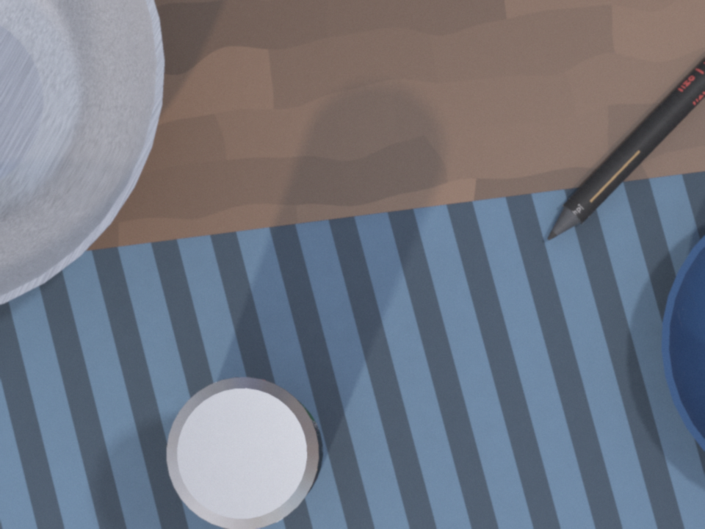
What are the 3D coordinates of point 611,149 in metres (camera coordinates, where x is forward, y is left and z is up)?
(0.813, -0.109, 0.048)

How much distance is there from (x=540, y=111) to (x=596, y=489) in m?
0.160

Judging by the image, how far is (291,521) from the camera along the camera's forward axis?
2.620ft

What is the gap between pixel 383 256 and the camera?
2.654 feet

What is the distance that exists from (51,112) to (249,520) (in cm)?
22.7

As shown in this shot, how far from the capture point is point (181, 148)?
2.665 ft

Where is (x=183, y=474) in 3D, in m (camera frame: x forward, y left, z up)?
(0.667, 0.058, -0.072)

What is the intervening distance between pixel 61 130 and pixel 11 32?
4.7cm

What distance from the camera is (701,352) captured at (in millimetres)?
796

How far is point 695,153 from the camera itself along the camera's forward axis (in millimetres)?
813

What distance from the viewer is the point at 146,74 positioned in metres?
0.767

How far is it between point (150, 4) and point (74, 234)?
0.320ft

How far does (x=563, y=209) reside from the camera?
803 millimetres

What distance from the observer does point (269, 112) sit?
81.4 cm

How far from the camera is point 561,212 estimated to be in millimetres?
803

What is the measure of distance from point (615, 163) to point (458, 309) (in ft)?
0.292

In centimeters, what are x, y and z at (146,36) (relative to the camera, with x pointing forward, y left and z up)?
(76.2, 8.1, 9.0)

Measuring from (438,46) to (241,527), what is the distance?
0.247m
